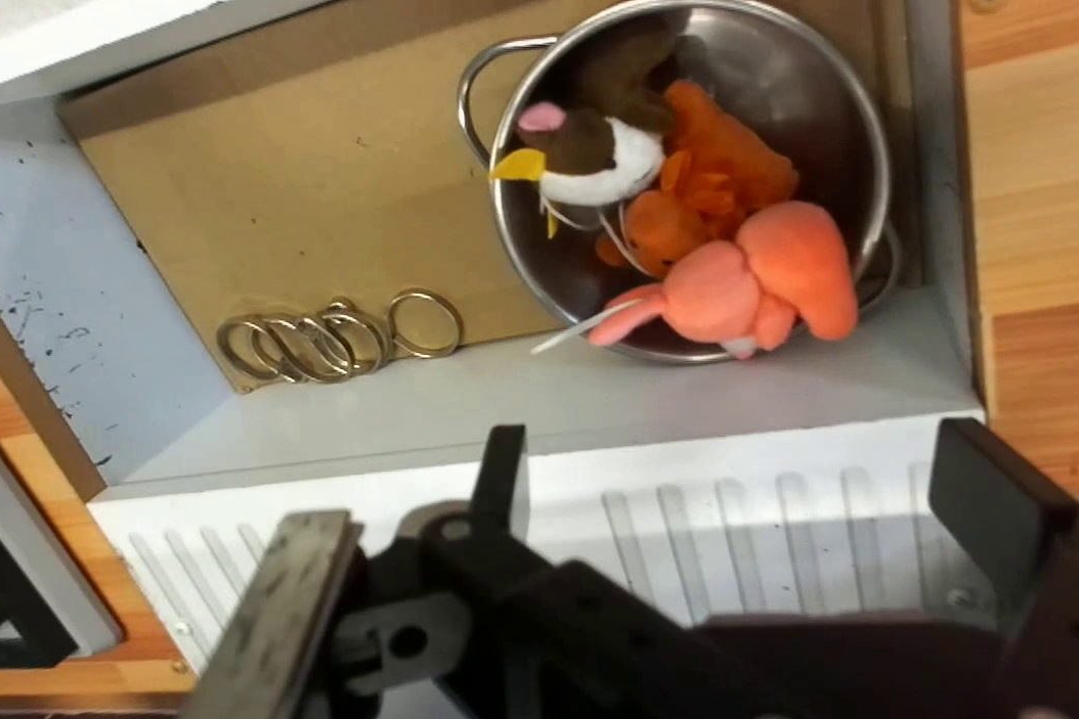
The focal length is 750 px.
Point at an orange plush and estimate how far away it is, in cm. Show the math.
Location: (727, 177)
Edge pixels: (636, 257), (744, 125)
Size in pixels = √((744 - 636)² + (257 - 125)²) = 171 px
True size ≈ 5.4 cm
Depth = focal length × true size / size in pixels = 750 × 5.4 / 171 = 23.7 cm
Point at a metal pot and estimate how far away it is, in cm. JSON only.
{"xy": [781, 80], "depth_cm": 23.3}
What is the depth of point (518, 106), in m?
0.22
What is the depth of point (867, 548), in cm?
22.6
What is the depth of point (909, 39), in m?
0.23
